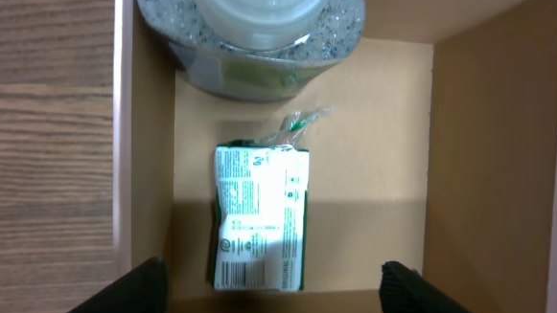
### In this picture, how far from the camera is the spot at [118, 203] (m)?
~0.102 m

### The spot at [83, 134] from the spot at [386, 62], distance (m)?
~0.206 m

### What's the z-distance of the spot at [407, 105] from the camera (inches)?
~8.8 in

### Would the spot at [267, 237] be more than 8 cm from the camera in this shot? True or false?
true

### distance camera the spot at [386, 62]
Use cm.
~22.0 cm

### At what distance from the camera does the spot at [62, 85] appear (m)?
~0.190 m

